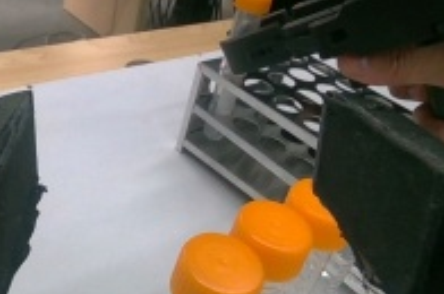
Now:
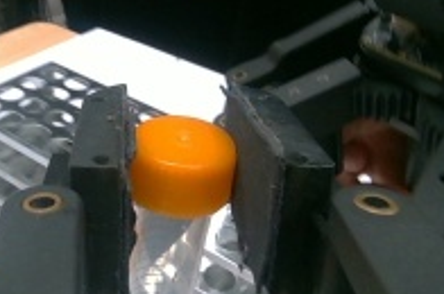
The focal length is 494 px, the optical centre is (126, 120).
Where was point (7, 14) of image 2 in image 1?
[181, 17]
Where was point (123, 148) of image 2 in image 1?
on the gripper
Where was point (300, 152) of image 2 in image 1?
on the gripper
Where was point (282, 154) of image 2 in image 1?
on the gripper
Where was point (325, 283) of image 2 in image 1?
on the gripper
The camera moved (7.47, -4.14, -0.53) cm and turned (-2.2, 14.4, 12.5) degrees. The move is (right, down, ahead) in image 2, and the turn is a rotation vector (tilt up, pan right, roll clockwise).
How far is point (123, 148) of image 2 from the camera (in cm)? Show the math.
Match in image 1: it moves with the camera, so can't triangulate
Depth by eye ≈ 8.5 cm
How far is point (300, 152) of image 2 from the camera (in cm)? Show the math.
Match in image 1: it moves with the camera, so can't triangulate
Depth by eye ≈ 7.8 cm
